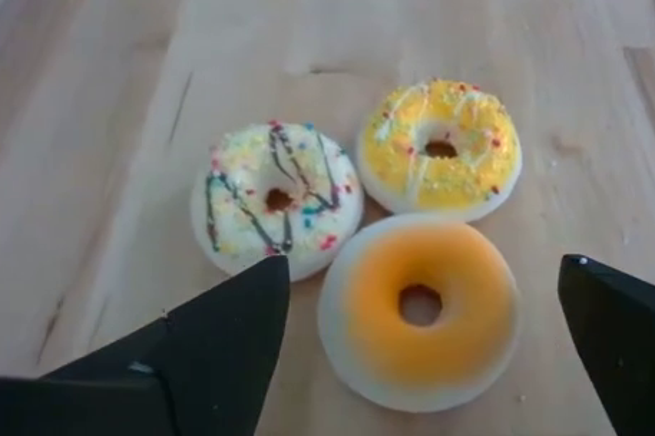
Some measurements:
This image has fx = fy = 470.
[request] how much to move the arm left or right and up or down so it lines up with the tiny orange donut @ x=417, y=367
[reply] 0.2 inches left, 0.6 inches down.
